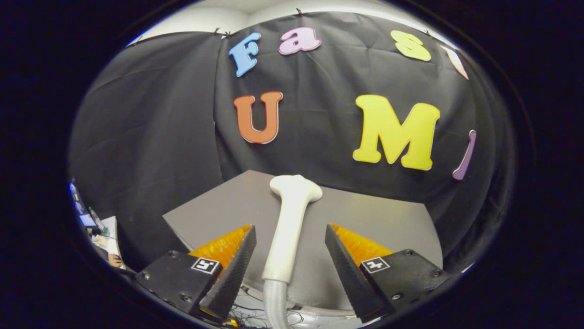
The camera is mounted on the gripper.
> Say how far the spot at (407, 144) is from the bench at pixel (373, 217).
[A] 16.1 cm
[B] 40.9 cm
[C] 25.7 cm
[B] 40.9 cm
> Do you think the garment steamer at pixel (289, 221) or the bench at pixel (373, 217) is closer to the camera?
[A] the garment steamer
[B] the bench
[A] the garment steamer
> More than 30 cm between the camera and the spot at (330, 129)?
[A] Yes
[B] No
[A] Yes
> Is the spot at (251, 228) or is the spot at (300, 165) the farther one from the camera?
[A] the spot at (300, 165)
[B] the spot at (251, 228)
[A] the spot at (300, 165)
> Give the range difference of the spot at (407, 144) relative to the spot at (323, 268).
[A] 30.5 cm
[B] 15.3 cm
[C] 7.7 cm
[A] 30.5 cm
